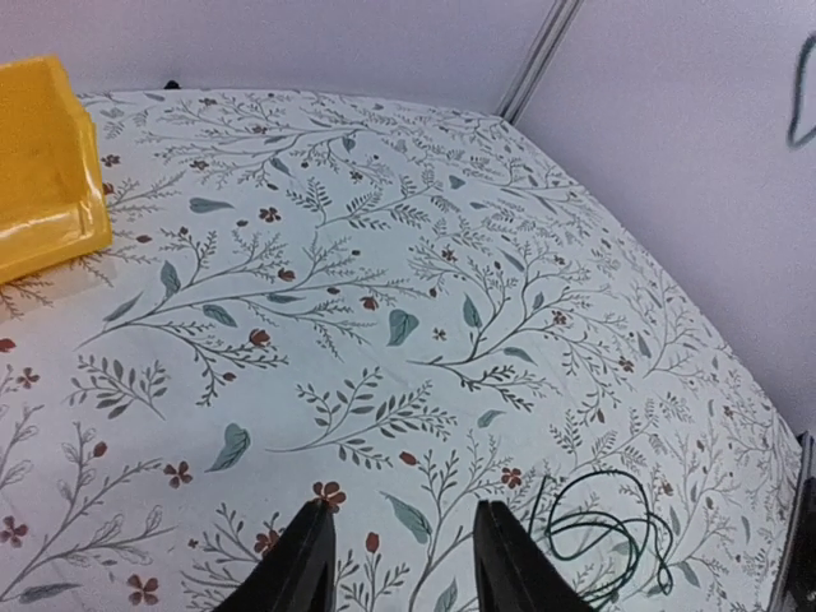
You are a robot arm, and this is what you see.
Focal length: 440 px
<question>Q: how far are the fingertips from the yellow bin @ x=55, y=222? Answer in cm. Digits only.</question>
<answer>21.7</answer>
